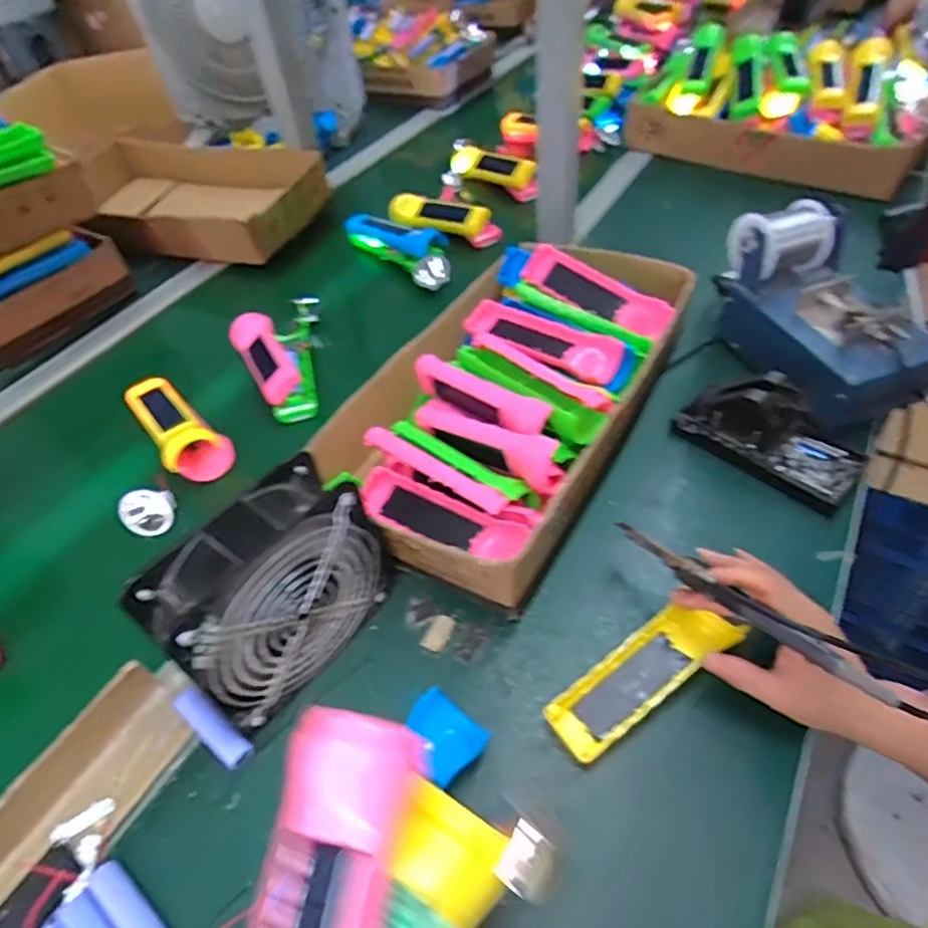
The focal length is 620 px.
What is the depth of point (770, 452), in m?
0.523
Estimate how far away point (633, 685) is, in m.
0.427
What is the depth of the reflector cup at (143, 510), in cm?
57.8
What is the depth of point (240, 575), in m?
0.398
